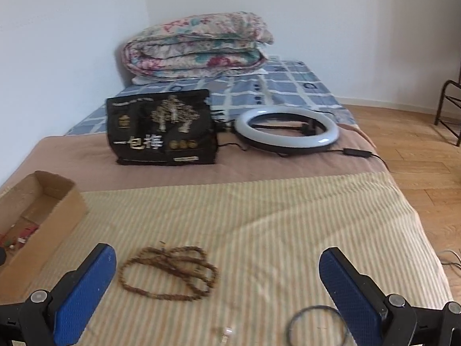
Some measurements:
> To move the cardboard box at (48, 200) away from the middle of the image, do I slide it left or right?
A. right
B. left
B
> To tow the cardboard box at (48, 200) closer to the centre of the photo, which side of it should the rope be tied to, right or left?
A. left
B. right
B
